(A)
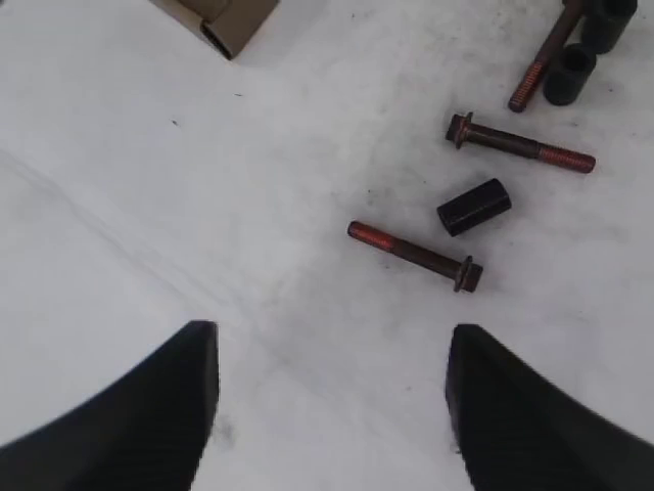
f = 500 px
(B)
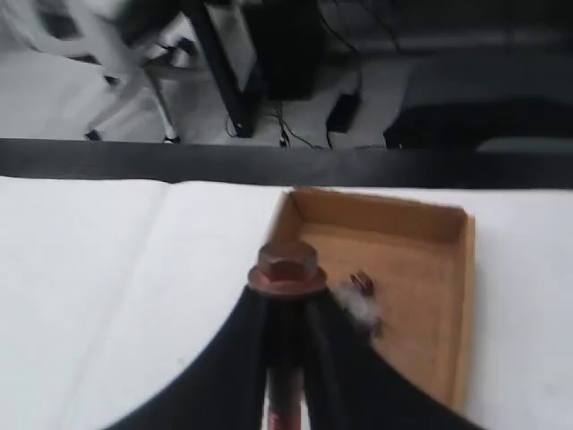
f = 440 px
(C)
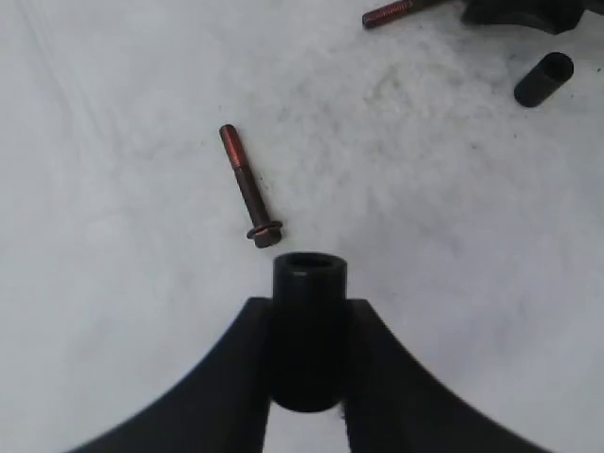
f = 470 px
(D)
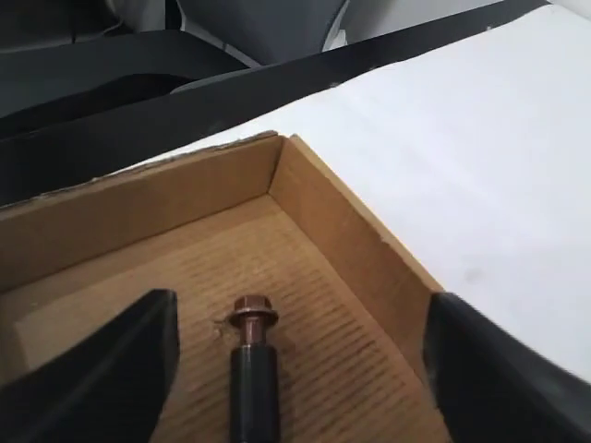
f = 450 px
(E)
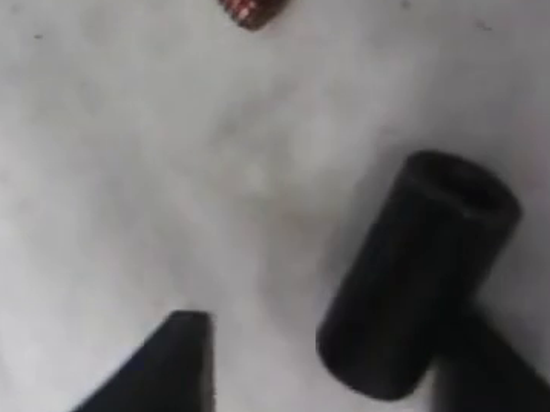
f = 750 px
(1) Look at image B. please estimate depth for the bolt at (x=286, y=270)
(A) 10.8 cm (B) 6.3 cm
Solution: (A) 10.8 cm
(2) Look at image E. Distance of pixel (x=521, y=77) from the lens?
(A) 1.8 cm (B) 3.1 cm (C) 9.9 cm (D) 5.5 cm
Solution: (C) 9.9 cm
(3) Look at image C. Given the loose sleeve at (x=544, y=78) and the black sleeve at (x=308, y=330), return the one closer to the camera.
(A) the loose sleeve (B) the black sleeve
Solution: (B) the black sleeve
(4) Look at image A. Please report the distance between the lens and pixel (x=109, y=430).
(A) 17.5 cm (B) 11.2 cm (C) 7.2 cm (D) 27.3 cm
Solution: (C) 7.2 cm
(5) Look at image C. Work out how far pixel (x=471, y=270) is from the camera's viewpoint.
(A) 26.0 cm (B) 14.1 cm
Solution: (A) 26.0 cm
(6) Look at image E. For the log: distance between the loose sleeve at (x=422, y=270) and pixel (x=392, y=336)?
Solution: 1.1 cm.
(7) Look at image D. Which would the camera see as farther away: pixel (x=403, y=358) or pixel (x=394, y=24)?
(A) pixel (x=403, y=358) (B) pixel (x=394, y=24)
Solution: (B) pixel (x=394, y=24)
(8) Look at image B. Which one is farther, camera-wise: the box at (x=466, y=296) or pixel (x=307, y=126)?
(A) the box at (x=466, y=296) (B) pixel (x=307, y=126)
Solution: (B) pixel (x=307, y=126)
